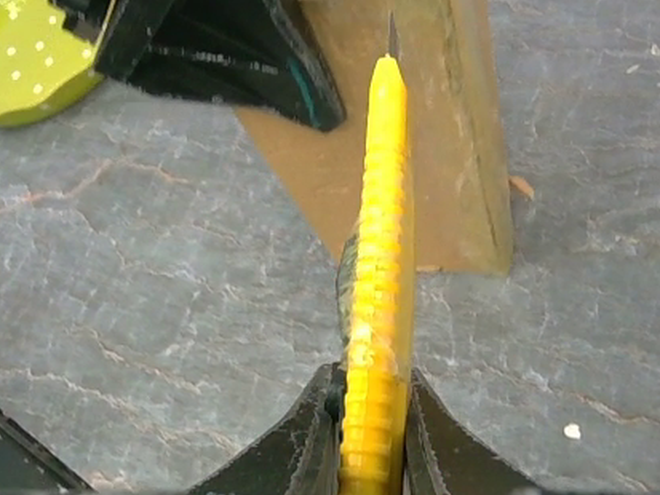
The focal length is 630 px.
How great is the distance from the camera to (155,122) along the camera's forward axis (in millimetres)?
468

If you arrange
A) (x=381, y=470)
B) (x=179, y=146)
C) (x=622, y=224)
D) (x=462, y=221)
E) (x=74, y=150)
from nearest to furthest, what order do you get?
(x=381, y=470), (x=462, y=221), (x=622, y=224), (x=179, y=146), (x=74, y=150)

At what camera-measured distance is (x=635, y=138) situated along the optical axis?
0.33 metres

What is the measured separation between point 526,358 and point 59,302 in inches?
11.70

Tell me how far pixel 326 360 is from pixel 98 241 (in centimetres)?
19.3

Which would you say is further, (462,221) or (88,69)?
(88,69)

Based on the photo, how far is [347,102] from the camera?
232 mm

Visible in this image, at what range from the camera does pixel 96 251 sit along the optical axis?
1.399 feet

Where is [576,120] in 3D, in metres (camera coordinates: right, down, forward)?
(0.139, -0.072, 0.347)

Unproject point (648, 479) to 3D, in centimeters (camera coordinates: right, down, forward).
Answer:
(13.7, 10.0, 25.1)

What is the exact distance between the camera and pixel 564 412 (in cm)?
27.6

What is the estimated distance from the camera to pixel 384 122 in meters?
0.12

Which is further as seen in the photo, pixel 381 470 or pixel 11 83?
pixel 11 83

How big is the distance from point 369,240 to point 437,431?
0.116 feet

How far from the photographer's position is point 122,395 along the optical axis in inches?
14.41

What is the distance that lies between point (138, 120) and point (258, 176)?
4.86 inches

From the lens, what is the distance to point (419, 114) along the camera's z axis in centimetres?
23.1

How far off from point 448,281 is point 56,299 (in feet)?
0.84

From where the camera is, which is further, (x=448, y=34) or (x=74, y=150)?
(x=74, y=150)

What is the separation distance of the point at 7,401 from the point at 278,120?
0.27m

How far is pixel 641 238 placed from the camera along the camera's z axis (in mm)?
302

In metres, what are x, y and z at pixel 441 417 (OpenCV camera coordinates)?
(0.021, 0.031, 0.112)

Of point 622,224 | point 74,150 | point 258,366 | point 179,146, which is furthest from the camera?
point 74,150
